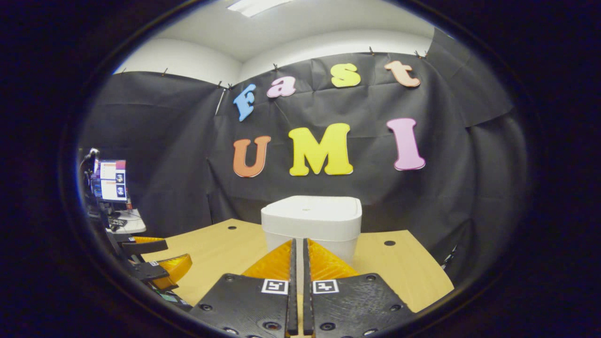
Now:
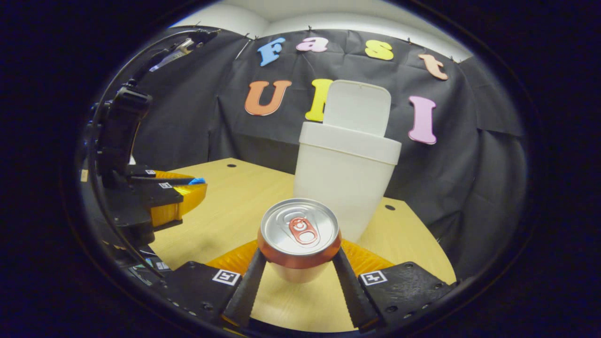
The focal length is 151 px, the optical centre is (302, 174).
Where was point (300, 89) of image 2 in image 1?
[279, 143]
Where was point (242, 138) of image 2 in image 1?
[238, 200]
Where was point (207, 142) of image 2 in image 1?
[208, 204]
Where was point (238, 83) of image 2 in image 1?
[223, 143]
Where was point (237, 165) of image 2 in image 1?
[237, 226]
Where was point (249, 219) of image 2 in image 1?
hidden
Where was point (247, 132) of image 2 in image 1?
[241, 193]
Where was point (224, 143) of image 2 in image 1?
[223, 205]
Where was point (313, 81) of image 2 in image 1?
[290, 133]
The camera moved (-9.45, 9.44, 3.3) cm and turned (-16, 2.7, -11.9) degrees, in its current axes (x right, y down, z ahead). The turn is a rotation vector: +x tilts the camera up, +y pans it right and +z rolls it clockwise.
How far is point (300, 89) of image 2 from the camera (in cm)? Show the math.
Same point in image 1: (279, 143)
Lens distortion: too large to triangulate
Estimated depth ≈ 75.4 cm
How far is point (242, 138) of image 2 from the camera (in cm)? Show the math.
Same point in image 1: (238, 200)
Lens distortion: too large to triangulate
Estimated depth ≈ 91.1 cm
